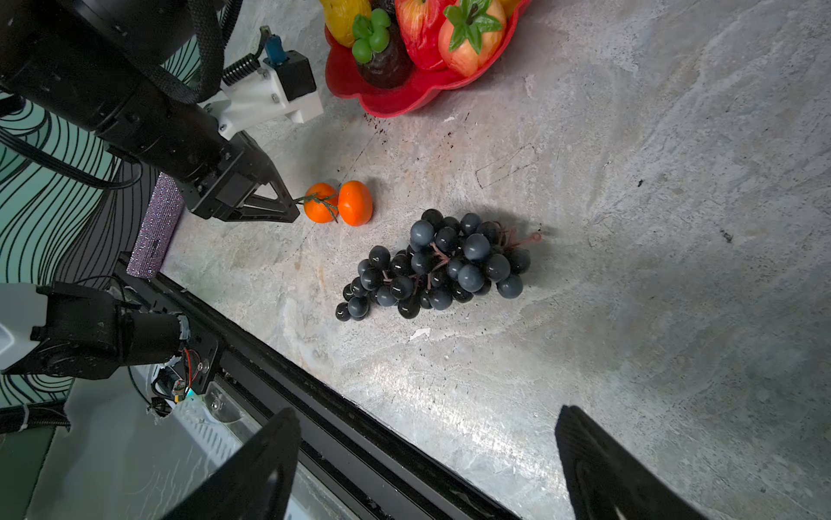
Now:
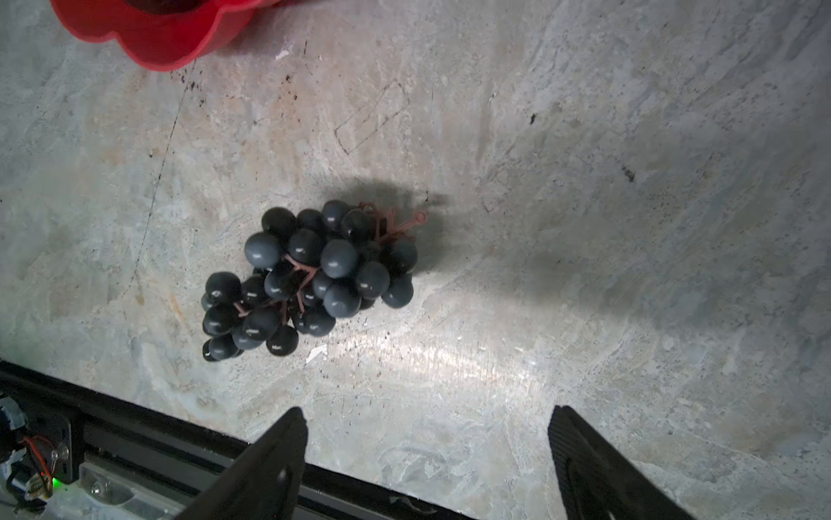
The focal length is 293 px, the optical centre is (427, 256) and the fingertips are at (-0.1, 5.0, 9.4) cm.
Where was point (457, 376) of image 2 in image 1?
[541, 380]
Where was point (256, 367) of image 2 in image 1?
[368, 334]
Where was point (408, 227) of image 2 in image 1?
[525, 243]
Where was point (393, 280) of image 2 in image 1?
[511, 274]
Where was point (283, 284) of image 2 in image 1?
[424, 262]
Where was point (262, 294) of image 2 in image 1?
[405, 267]
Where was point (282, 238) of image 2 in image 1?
[435, 229]
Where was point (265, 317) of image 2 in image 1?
[407, 281]
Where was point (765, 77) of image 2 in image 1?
out of view
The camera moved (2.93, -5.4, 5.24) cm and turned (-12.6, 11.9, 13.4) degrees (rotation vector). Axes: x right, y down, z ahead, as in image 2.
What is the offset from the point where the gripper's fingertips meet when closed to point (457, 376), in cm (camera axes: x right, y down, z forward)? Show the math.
Match in image 1: (541, 380)
Lens distortion: small
Corrected for the turn = (541, 380) rotated by (12.6, -11.9, -13.4) degrees = (487, 286)
Parallax in y = 286 − 376 = -90 px
Pixels from centre = 286 − 256 = 30 px
Depth = (focal length × move down − pixels from centre × move ahead) / parallax = (293 × (-5.4) − 30 × 5.24) / (-90) = (-1582.2 − 157.2) / (-90) = -1739.4 / (-90) = 19.3 cm
Right of the camera ≈ 2.0 cm
Down from the camera ≈ 7.5 cm
Offset = (right, down, depth) − fingertips = (2.0, 7.5, 19.3) − (-0.1, 5.0, 9.4) = (2.1, 2.5, 9.9) cm
If I closed now, would that point be between the fingertips? no
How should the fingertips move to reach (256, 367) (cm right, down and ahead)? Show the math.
Match in image 1: (368, 334)
Lens distortion: small
Corrected for the turn = (368, 334) rotated by (12.6, -11.9, -13.4) degrees = (318, 290)
Parallax in y = 290 − 367 = -77 px
Pixels from centre = 290 − 256 = 34 px
Depth = (focal length × move down − pixels from centre × move ahead) / parallax = (293 × (-5.4) − 34 × 5.24) / (-77) = (-1582.2 − 178.16) / (-77) = -1760.36 / (-77) = 22.9 cm
Right of the camera ≈ -13.5 cm
Down from the camera ≈ 8.2 cm
Offset = (right, down, depth) − fingertips = (-13.5, 8.2, 22.9) − (-0.1, 5.0, 9.4) = (-13.4, 3.2, 13.5) cm
If I closed now, would that point be between the fingertips? no
